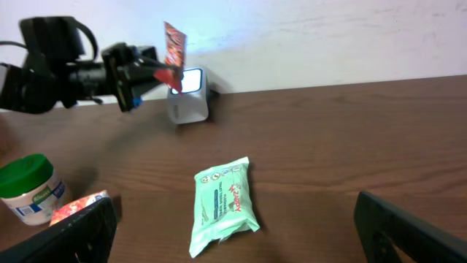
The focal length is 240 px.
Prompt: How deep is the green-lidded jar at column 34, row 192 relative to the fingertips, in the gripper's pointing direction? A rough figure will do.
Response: 18 centimetres

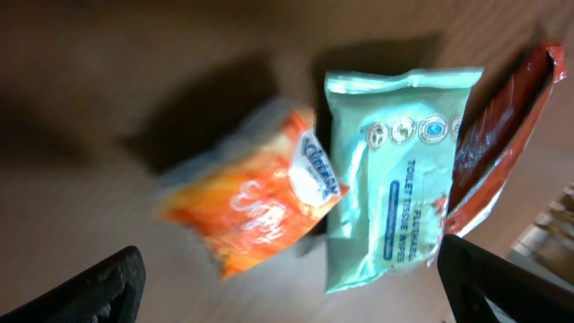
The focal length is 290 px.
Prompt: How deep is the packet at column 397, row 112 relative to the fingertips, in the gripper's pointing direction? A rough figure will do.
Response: 7 centimetres

